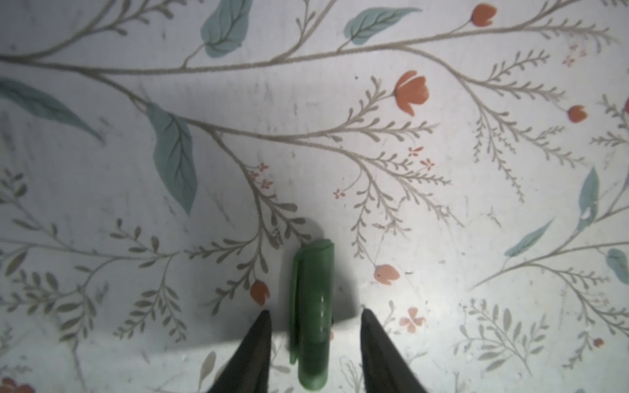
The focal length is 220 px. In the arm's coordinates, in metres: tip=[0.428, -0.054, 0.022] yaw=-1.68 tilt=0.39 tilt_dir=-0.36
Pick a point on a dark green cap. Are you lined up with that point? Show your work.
Dark green cap: at (311, 289)
Going straight down, the gripper lands at: (314, 321)
Gap right in the image ≈ -0.002 m
Gap up in the image ≈ 0.017 m
Image right, in the arm's axes = (cos(yaw), sin(yaw)) = (cos(-1.68), sin(-1.68)) = (-0.109, -0.994)
Image up, in the arm's axes = (-sin(yaw), cos(yaw)) = (0.994, -0.109)
Move = gap right · image right + gap up · image up = -0.002 · (-0.109, -0.994) + 0.017 · (0.994, -0.109) = (0.017, 0.000) m
Target = tip + move = (0.428, -0.054) + (0.017, 0.000) = (0.445, -0.054) m
Length of the move = √(0.017² + 0.000²) = 0.017 m
Lined up (within 0.02 m)? 0.017 < 0.02, so yes
